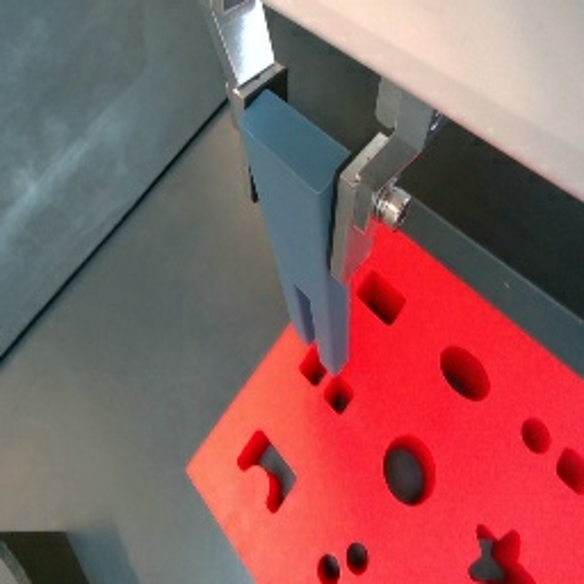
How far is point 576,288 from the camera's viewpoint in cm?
29.4

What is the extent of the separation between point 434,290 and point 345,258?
190mm

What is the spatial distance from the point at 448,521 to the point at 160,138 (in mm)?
419

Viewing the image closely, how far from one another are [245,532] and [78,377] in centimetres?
22.8

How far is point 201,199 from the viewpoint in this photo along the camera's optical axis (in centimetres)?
41.9

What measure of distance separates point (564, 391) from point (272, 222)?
235 millimetres

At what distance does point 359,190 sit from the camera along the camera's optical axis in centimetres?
10.1

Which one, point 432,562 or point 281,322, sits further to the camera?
point 281,322

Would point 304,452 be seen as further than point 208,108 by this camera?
No

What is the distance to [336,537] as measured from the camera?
238mm

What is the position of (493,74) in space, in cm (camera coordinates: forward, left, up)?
(6.4, -3.8, 3.0)

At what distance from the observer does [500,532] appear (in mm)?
224

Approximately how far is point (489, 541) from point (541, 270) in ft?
0.58

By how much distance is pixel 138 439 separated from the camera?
33.4 cm

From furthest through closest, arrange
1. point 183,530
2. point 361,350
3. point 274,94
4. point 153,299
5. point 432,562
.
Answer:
point 153,299 > point 183,530 > point 361,350 > point 432,562 > point 274,94

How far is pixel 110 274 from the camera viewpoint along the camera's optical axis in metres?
0.40

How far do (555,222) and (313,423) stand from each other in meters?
0.22

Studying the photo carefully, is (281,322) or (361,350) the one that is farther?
(281,322)

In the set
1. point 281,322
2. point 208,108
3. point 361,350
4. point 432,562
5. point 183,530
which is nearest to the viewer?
point 432,562

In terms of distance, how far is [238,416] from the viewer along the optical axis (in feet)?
0.91

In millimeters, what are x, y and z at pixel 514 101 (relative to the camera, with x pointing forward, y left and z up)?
(64, -42, 26)

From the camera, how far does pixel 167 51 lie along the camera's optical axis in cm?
43.4

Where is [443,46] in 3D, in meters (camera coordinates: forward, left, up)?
(0.068, -0.030, 0.035)
